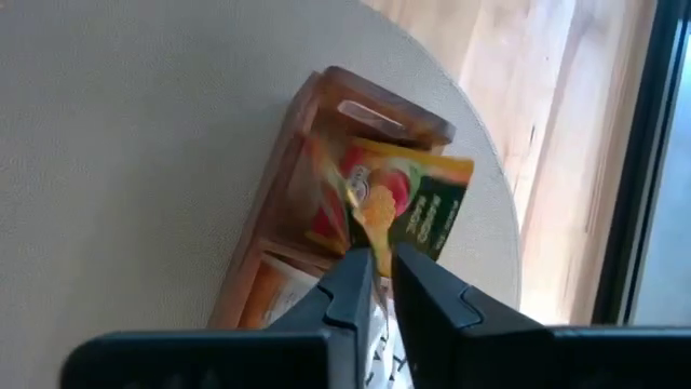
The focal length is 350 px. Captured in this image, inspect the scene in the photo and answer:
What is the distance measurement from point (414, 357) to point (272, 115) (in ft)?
0.521

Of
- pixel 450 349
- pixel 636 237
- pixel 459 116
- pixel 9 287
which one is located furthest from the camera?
pixel 636 237

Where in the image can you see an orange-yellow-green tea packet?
[394,211]

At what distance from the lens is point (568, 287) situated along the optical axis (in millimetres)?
285

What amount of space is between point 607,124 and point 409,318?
31.7 centimetres

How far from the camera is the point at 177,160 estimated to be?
0.185 m

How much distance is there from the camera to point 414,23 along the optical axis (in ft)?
0.774

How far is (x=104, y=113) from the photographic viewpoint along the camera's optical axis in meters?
0.173

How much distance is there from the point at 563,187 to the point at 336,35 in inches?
8.48

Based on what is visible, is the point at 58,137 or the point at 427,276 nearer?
the point at 427,276

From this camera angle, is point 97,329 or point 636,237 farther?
point 636,237

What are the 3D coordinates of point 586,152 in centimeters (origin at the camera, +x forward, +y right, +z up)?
(29.4, 20.0, 3.6)

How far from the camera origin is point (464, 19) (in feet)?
0.822

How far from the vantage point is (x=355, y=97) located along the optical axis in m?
0.157

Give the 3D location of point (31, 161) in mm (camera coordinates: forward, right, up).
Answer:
(163, -150, 16)

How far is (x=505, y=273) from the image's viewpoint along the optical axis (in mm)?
261

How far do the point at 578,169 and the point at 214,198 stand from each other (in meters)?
0.284

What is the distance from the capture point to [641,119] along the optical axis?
0.309 m
